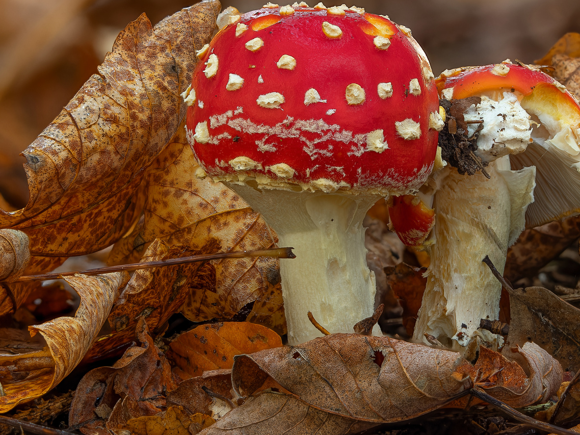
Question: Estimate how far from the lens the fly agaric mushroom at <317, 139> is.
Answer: Roughly 8.7 in.

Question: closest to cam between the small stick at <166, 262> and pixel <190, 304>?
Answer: The small stick at <166, 262>.

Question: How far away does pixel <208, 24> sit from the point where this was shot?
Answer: Roughly 12.3 in.

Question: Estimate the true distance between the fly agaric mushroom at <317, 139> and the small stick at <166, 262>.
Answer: Roughly 2.3 in.

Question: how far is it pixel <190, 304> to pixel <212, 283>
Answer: Roughly 0.5 in.

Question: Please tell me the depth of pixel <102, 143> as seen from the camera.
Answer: Roughly 10.8 in.

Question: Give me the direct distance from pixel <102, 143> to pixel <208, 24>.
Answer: Roughly 2.5 in.

